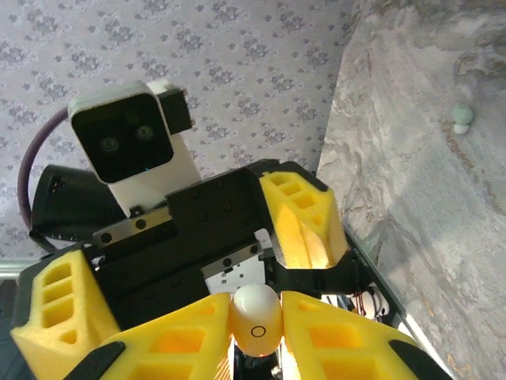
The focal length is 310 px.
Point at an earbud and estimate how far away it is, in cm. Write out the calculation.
Pixel: (255, 314)
Opposite edges: (251, 284), (261, 355)
Apparent span = √((261 - 251)² + (355 - 284)²) = 72 px
True span ≈ 1.9 cm
Depth = focal length · true span / apparent span = 310 · 1.9 / 72 = 8.2 cm
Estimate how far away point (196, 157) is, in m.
0.699
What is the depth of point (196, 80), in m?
0.626
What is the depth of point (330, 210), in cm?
14.2
